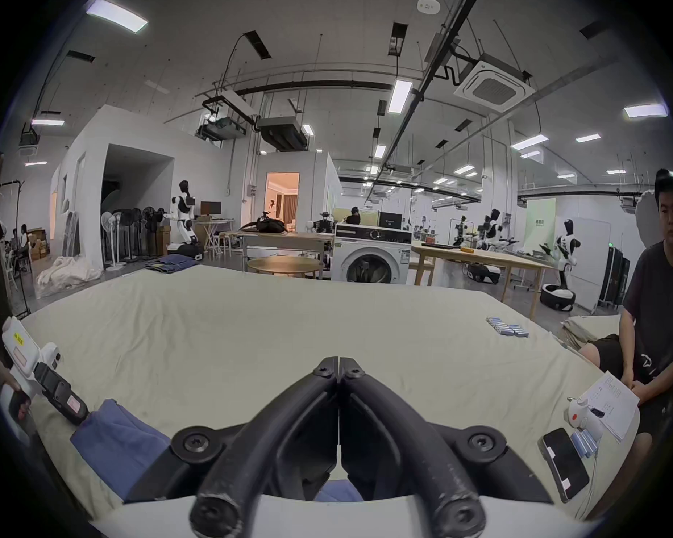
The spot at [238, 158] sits 5.32 metres from the camera.
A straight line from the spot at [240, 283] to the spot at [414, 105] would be 4.77 metres long.
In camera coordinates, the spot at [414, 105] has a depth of 3.29 metres.
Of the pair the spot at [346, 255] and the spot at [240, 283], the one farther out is the spot at [346, 255].
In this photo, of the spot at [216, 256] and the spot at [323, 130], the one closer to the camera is the spot at [216, 256].
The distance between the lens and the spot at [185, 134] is 3.56 metres.
